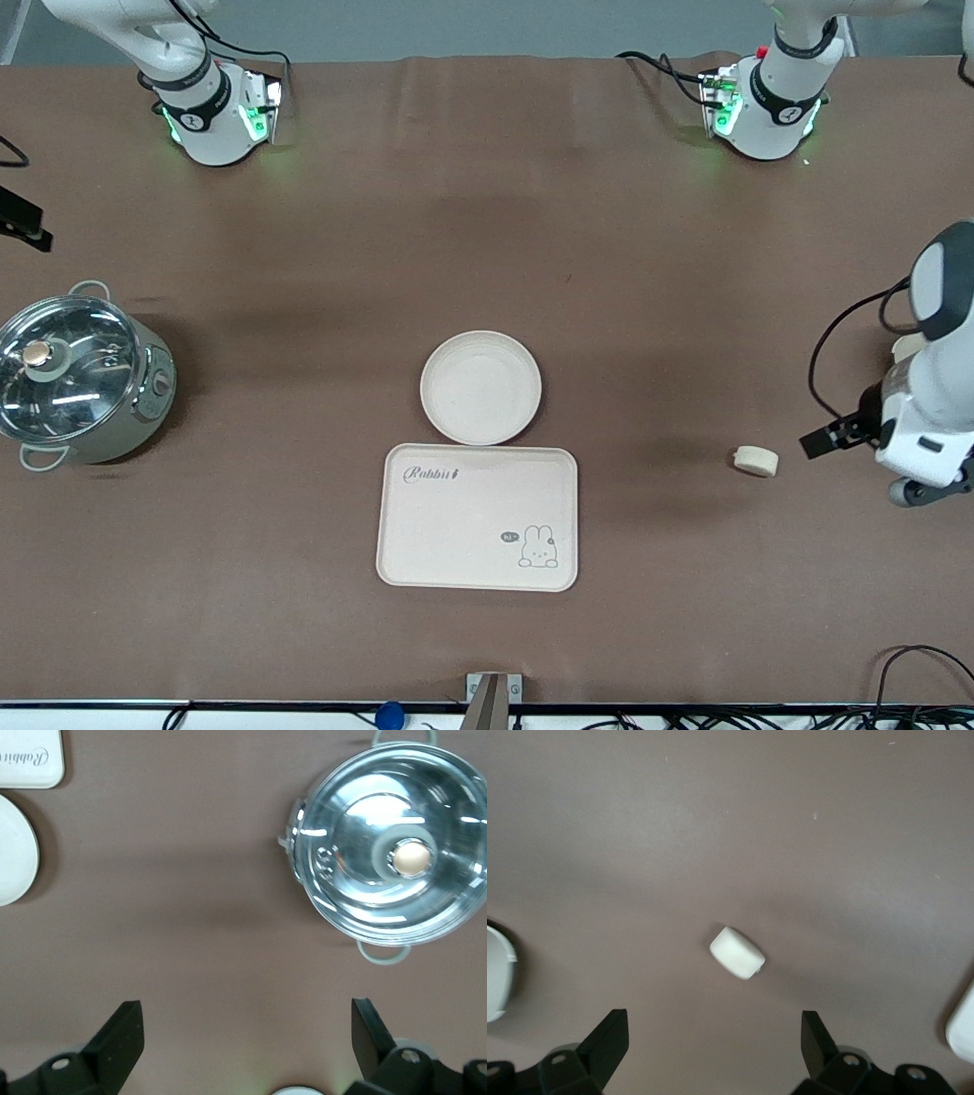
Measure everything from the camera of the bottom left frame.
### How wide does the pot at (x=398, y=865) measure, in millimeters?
248

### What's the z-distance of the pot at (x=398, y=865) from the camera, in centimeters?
37.4

